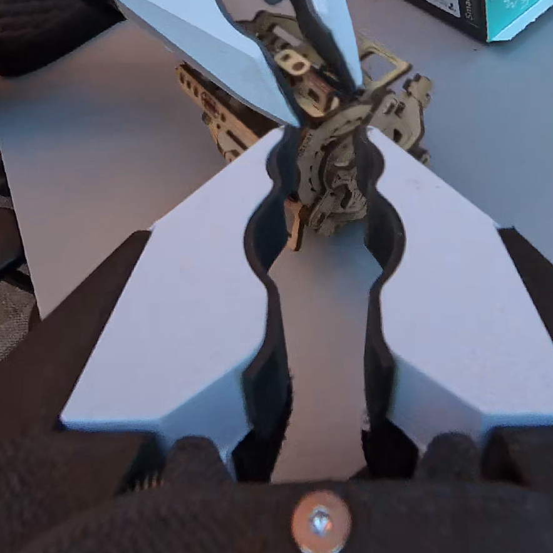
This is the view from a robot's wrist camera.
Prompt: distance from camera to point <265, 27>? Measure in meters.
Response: Estimated at 0.165m.

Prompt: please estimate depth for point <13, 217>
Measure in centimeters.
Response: Somewhere near 47.3cm.

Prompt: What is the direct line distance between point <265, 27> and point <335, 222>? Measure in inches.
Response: About 3.0in apart.

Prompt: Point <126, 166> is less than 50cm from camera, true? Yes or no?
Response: yes

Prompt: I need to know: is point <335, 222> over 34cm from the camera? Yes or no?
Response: no

